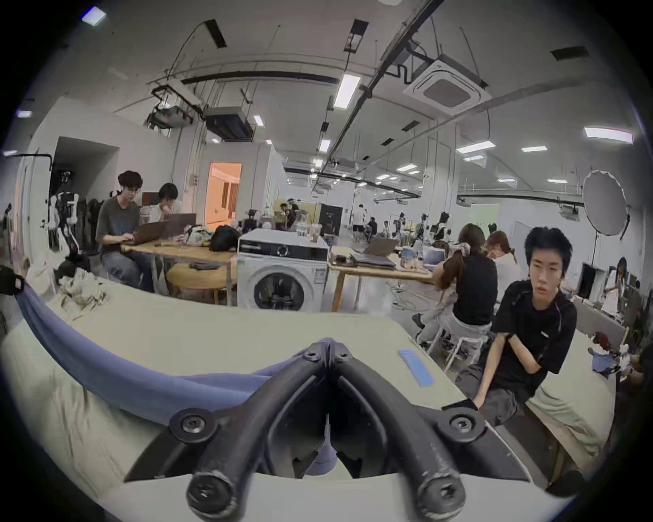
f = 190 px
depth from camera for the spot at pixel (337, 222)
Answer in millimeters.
7337 mm
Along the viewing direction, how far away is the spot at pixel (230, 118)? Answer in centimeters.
353 cm
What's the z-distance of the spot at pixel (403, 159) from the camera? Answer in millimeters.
6719 mm
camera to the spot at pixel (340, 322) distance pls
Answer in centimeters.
88 cm
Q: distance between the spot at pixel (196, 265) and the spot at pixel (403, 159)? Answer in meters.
7.90 m
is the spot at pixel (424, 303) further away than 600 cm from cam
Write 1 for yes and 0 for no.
0
